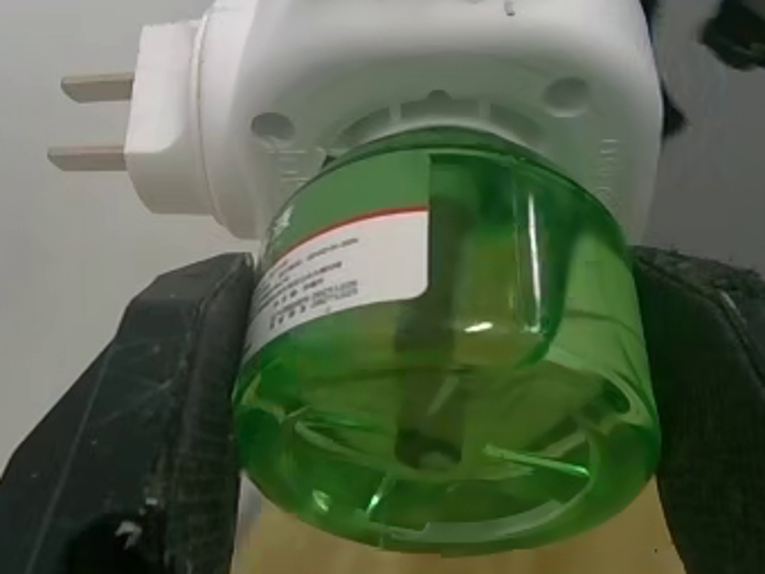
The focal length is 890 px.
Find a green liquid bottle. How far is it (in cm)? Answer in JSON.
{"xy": [437, 350], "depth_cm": 7.3}
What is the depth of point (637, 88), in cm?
9.1
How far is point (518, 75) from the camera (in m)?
0.089
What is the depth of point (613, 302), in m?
0.080
